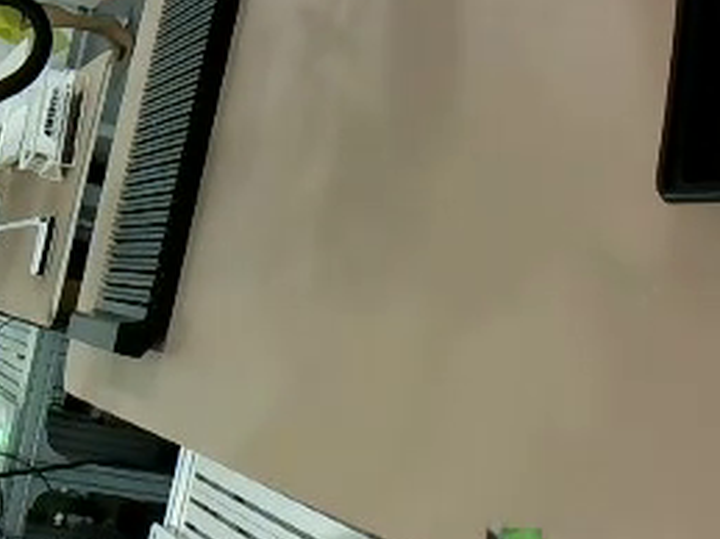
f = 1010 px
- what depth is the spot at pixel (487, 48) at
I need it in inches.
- Approximately 23.3 in.
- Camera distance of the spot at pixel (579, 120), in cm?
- Approximately 51.1 cm.
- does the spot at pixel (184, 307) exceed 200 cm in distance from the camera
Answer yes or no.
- No.
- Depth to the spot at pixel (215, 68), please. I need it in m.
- Approximately 0.952 m.
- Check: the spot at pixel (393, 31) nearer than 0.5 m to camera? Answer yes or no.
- No.
